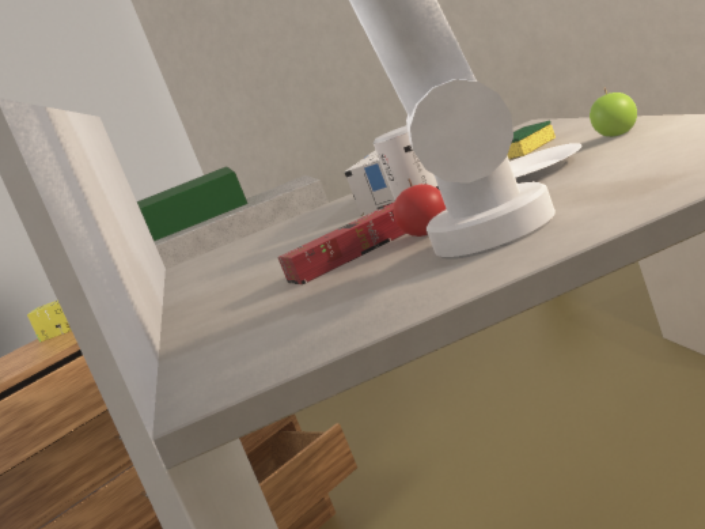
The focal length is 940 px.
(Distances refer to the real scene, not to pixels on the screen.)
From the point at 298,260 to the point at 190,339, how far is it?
0.154 meters

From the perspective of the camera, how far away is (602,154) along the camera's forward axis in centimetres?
117.8

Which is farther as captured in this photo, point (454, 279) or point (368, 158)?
point (368, 158)

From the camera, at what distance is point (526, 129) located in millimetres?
1430

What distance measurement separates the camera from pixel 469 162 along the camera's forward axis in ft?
2.980

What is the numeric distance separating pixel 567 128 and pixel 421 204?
51.7 centimetres

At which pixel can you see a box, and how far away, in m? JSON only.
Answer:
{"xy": [340, 246], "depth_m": 1.124}

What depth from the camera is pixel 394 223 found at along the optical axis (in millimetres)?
1156

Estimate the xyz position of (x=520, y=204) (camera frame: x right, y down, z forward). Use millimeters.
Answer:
(165, -59, 914)

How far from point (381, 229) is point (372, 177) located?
261 mm

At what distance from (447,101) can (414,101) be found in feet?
0.132

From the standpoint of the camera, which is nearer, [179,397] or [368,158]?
[179,397]

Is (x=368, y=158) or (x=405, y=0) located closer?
(x=405, y=0)

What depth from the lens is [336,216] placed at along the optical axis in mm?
1513

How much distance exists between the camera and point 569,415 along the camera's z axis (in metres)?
2.615

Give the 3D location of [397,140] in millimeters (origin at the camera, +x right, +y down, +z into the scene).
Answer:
(61, -168, 1264)

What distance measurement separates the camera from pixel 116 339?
783 millimetres

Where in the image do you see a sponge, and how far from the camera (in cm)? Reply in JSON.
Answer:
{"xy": [530, 139], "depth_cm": 140.0}

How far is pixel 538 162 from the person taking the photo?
1.265m
